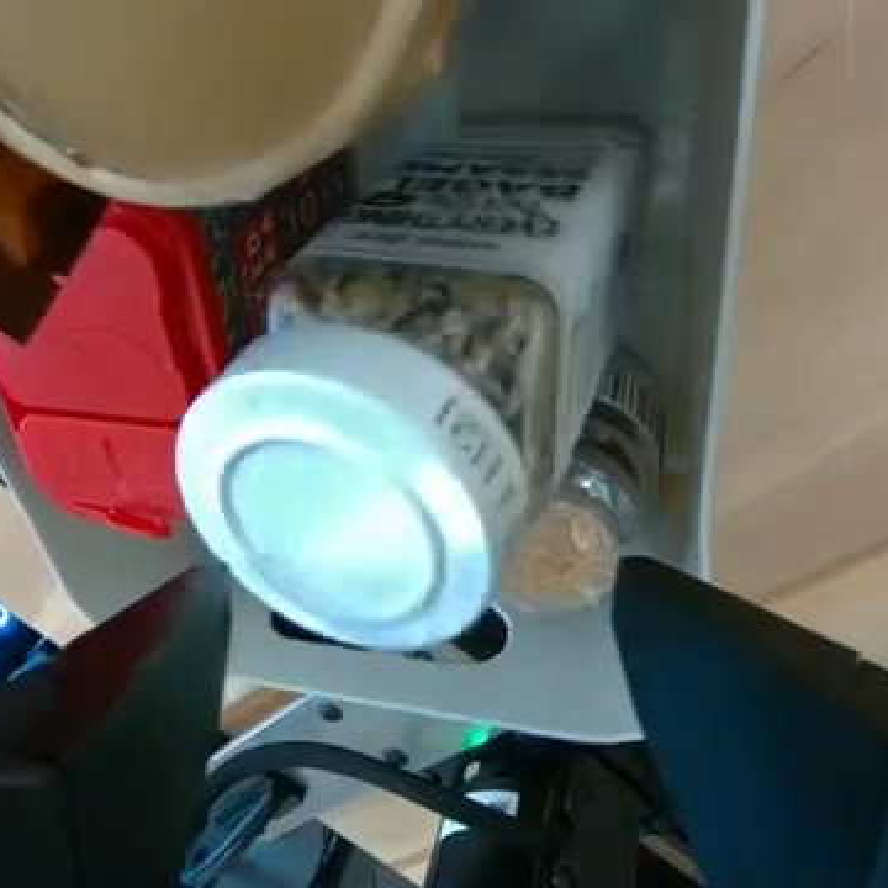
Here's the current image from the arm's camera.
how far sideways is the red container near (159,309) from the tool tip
It's 4.0cm left.

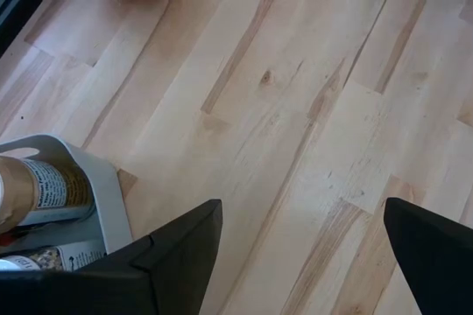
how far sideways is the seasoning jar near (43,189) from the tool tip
It's 19.2cm left.

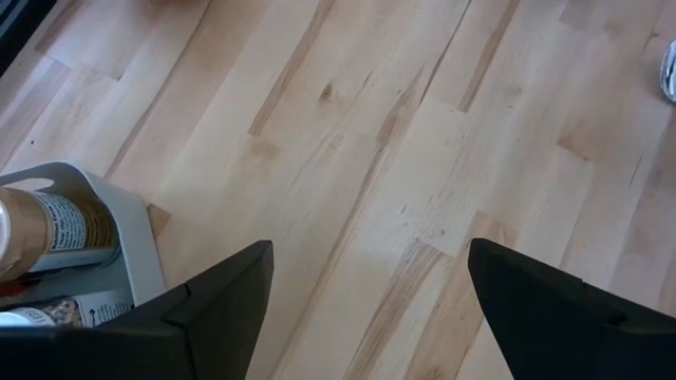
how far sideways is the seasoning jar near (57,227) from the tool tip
It's 19.2cm left.

